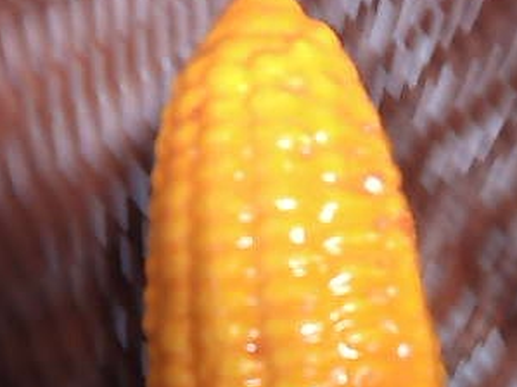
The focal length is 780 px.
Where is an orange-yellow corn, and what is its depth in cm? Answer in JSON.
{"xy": [289, 370], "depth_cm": 10.4}
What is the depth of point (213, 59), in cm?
12.3
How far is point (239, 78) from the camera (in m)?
0.117
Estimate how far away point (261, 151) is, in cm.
11.2
